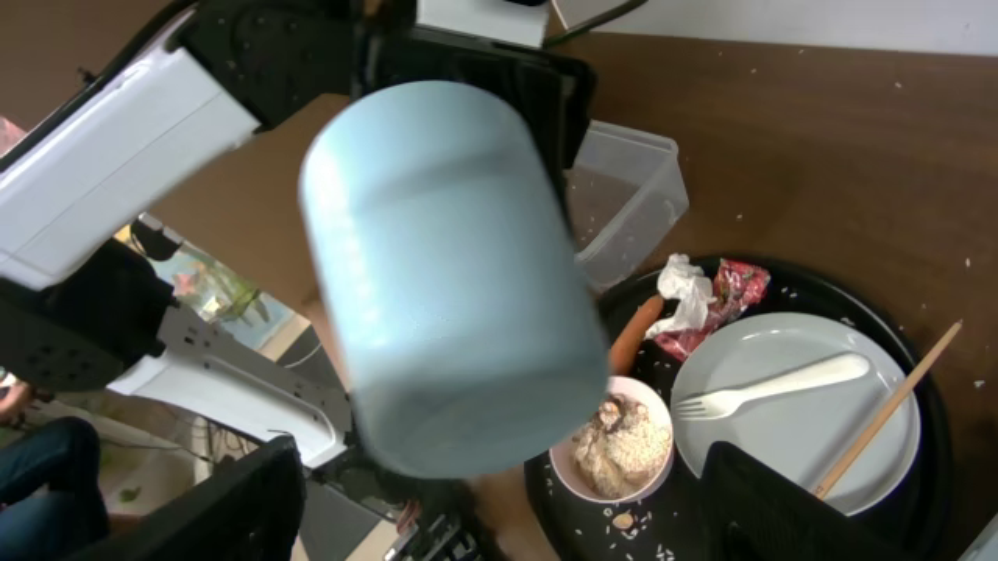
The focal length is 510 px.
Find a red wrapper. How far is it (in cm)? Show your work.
Location: (739, 281)
Opposite edges: (676, 356), (754, 265)
Span in the image = √((754 - 676)² + (356 - 265)²) = 120 px
Actual span ≈ 12.5 cm
Distance = focal length · actual span / span in the image = 510 · 12.5 / 120 = 53.1 cm
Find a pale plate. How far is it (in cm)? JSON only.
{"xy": [799, 427], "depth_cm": 43.1}
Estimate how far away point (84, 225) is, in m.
0.279
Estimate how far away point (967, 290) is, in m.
0.428
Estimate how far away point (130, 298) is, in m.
0.356
